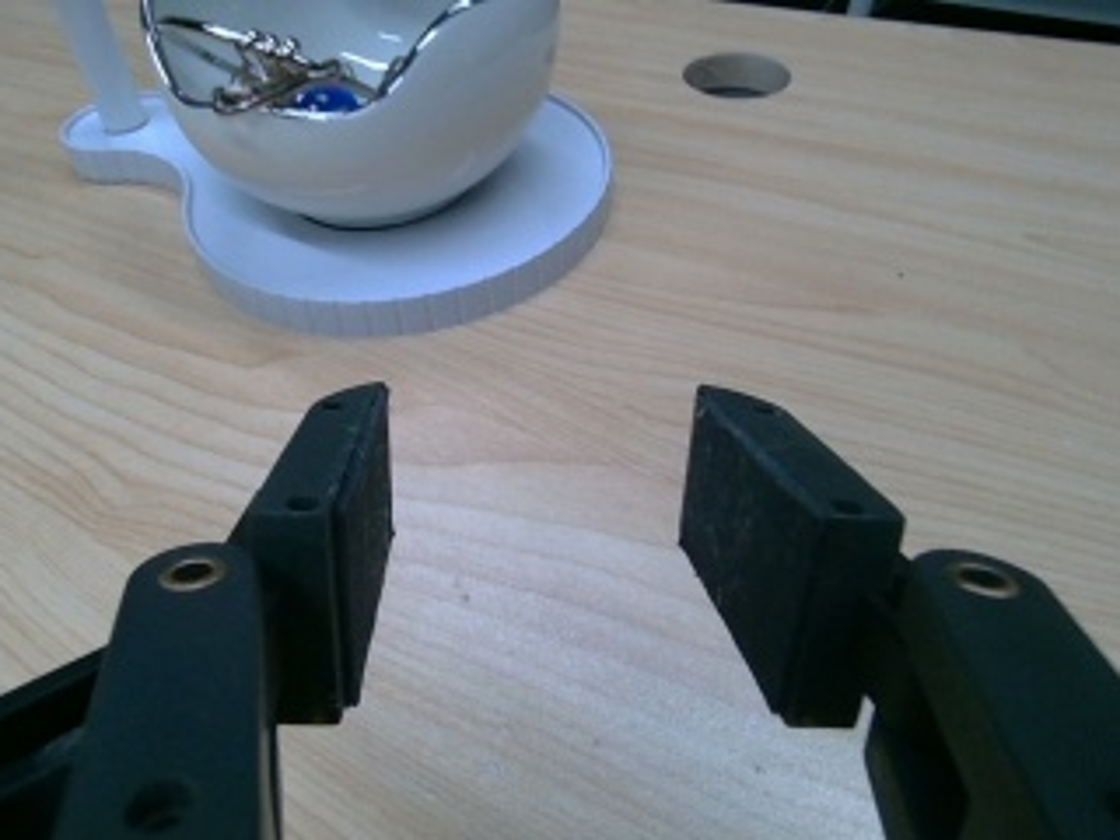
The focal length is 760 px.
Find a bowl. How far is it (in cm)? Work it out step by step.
Position in the image: (358, 103)
Endpoints: (176, 113), (533, 113)
Size in the image = 533 - 176 = 357 px
Real size ≈ 11.1 cm
Depth = focal length · real size / size in the image = 760 · 11.1 / 357 = 23.6 cm
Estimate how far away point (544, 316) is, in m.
0.256
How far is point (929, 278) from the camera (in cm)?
25.5
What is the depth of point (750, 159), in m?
0.312
